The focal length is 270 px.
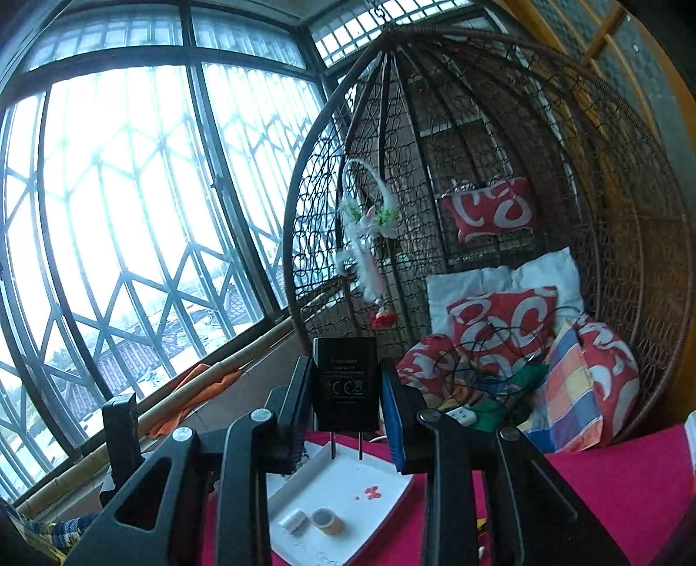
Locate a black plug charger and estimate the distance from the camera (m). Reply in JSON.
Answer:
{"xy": [346, 383], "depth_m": 0.108}

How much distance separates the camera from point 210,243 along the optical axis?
0.87 m

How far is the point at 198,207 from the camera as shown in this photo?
0.83 metres

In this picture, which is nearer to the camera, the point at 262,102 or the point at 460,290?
the point at 460,290

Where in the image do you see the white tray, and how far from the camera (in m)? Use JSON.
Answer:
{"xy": [348, 492], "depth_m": 0.477}

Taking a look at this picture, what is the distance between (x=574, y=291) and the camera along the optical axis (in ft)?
1.98

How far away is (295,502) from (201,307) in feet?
2.23

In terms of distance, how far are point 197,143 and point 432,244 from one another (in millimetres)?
1001

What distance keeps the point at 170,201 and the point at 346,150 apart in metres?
0.63

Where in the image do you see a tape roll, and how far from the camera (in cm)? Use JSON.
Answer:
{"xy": [326, 520], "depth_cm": 37.9}

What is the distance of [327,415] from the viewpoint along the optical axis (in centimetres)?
10.5

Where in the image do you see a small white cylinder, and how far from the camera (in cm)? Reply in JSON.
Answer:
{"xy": [293, 520], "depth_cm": 39.9}

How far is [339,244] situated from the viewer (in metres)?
0.80

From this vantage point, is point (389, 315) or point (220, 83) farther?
point (220, 83)

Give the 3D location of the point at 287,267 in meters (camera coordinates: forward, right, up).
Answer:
(0.659, -0.147, 0.063)

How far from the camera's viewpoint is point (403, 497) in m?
0.41

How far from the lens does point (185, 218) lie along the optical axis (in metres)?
0.79

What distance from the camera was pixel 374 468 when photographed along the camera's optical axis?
522mm

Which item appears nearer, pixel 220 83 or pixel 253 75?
pixel 220 83

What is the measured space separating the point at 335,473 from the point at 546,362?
0.65 meters

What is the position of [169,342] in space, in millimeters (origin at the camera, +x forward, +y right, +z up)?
(716, -572, -161)
